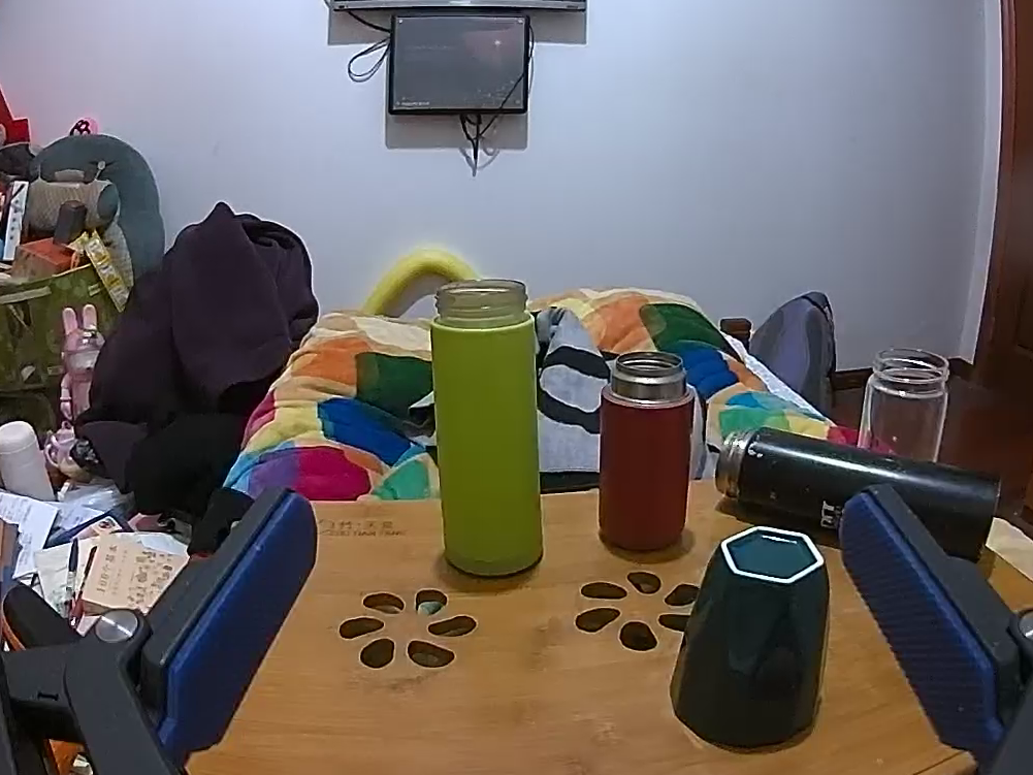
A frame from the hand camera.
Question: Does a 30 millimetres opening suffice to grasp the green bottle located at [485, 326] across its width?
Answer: no

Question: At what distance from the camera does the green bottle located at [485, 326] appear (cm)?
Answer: The camera is 34.6 centimetres from the green bottle located at [485, 326].

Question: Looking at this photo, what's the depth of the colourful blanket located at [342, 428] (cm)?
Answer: Looks like 78.0 centimetres.

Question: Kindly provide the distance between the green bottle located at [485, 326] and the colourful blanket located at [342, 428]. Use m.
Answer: It comes to 0.527 metres.

